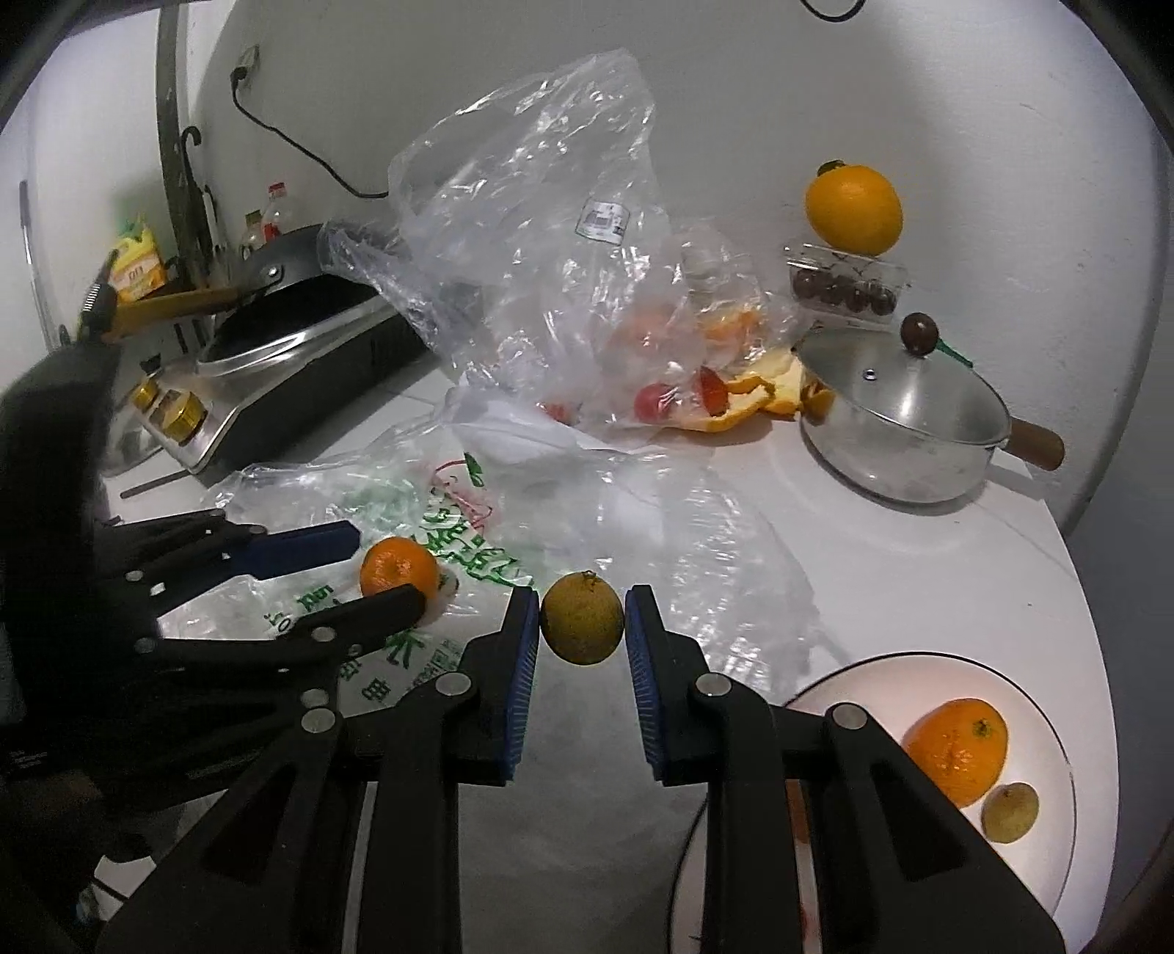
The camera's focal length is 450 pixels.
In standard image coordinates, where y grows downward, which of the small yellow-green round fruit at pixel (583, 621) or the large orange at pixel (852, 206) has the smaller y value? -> The large orange
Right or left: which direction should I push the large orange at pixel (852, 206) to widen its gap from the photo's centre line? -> Right
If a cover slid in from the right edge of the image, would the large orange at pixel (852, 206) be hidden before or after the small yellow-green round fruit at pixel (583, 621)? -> Before
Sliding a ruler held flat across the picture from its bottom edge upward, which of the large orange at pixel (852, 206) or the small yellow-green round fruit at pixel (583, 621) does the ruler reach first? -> The small yellow-green round fruit
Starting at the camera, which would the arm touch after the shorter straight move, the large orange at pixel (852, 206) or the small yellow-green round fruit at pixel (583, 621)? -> The small yellow-green round fruit
